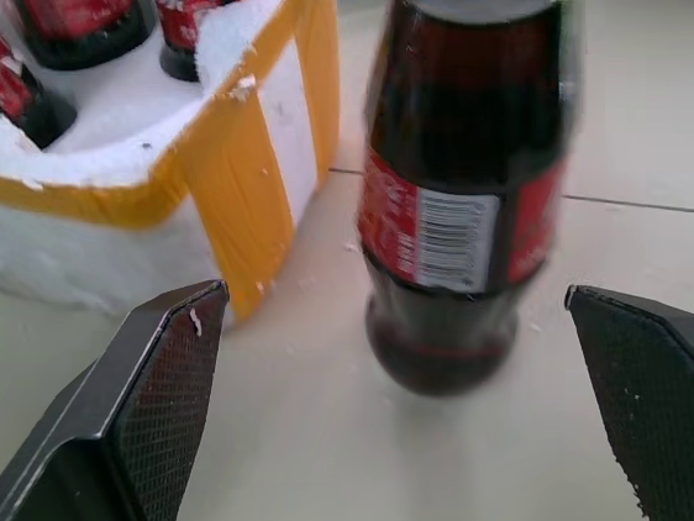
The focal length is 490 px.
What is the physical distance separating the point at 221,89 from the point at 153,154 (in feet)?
0.109

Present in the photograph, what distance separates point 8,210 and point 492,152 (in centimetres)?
14.8

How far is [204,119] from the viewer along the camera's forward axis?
143 mm

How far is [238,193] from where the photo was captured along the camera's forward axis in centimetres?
17.3

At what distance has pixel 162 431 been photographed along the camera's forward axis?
0.216 feet

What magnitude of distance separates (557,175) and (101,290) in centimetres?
16.9

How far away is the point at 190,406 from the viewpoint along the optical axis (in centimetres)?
7.7

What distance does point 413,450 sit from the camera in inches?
7.29

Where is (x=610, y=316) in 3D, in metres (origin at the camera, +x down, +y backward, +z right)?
(0.010, -0.089, 0.047)

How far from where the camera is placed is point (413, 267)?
12.9 centimetres

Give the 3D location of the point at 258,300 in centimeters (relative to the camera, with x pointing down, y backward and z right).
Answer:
(1.7, -20.9, -3.8)

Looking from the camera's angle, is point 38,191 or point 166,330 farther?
point 38,191

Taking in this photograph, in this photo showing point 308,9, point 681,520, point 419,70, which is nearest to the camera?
point 681,520

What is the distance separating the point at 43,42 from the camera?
219mm

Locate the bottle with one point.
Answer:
[466,222]

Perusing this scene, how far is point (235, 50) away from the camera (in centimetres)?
16.3

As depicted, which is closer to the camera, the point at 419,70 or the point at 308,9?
the point at 419,70

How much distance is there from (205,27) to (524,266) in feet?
0.466
